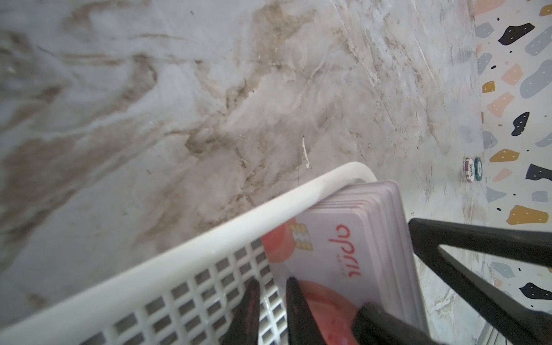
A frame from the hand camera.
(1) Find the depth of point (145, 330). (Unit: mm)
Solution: 74
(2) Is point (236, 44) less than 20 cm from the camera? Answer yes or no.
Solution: yes
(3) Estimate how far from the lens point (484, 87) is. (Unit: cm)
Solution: 43.1
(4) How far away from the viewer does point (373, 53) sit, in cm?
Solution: 17.3
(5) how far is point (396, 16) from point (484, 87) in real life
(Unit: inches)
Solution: 16.4
